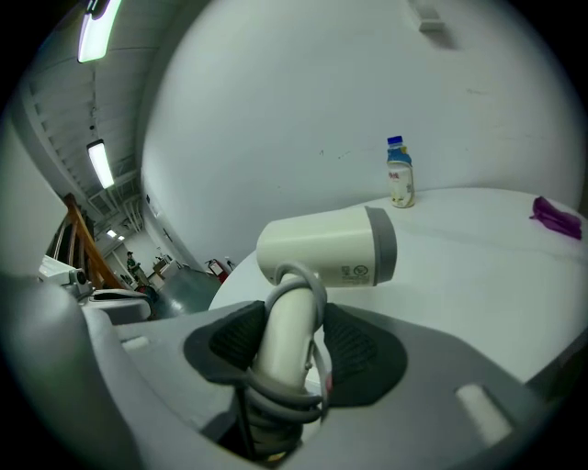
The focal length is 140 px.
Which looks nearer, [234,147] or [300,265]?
[300,265]

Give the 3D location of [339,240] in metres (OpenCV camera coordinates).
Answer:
(0.031, 0.005, 0.094)

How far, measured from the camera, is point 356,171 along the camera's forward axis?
0.458 m

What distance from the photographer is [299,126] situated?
0.448 meters

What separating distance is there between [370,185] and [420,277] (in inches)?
15.29

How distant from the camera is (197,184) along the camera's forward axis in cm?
91.9

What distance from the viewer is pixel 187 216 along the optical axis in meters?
1.319

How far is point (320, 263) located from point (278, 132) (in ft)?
1.945

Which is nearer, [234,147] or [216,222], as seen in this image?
[234,147]

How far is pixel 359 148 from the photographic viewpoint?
409mm

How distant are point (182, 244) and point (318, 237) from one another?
9.357 feet

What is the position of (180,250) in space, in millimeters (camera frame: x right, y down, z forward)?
(-2407, 353, 2432)

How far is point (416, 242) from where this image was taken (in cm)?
23.2

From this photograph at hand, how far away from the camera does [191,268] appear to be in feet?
9.319

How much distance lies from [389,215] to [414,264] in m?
0.199

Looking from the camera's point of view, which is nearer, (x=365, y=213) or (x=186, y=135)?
(x=365, y=213)

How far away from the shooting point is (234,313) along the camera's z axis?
0.231 feet

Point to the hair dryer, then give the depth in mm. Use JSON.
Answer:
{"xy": [326, 248], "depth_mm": 96}
